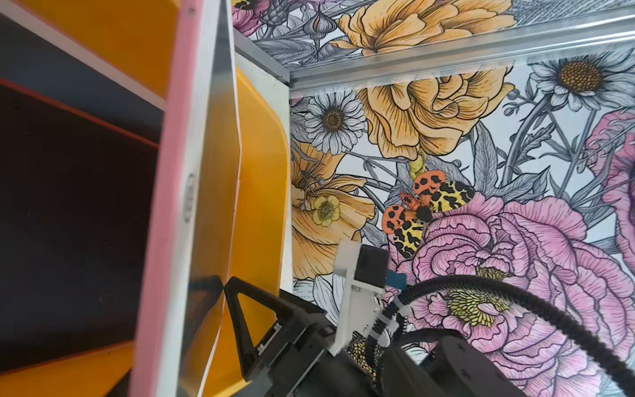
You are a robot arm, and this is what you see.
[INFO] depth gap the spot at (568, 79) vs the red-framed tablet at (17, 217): 35.6 centimeters
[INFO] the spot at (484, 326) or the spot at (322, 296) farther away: The spot at (322, 296)
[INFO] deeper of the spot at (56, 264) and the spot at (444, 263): The spot at (444, 263)
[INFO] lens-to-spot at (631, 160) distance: 48.4 centimeters
